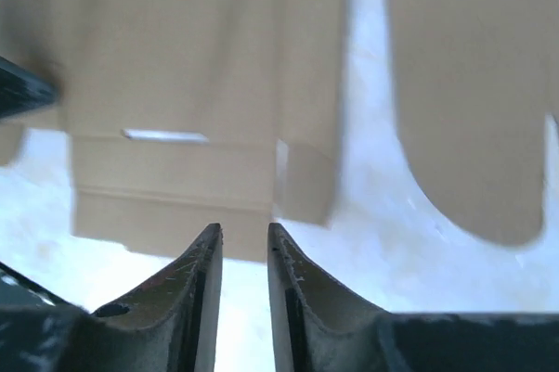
Measure the sideways offset of the cardboard at (522, 30) from the jaws. Give it in centimetres. A rough figure will do. -> right 11
Camera distance of the cardboard at (522, 30) (centimetres)? A rough figure will do. Digits only. -> 16
